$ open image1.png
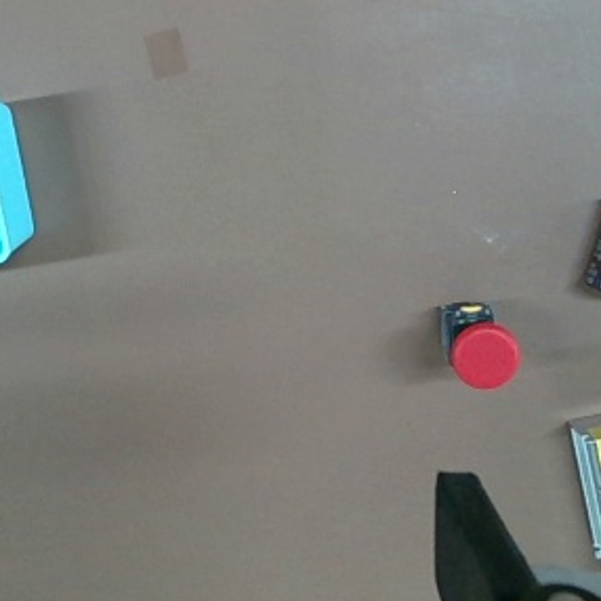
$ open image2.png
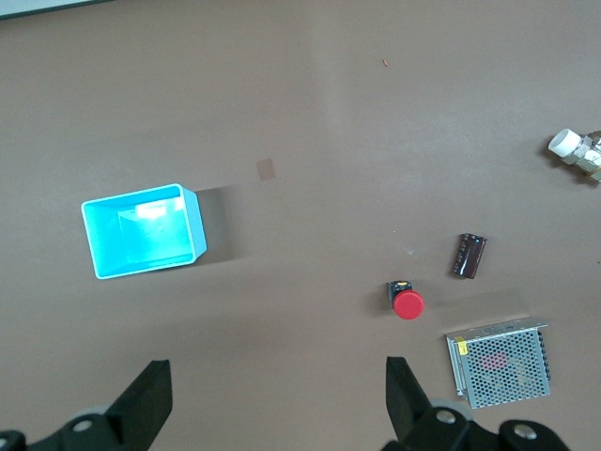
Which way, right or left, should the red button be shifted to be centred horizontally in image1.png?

left

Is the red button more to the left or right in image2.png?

right

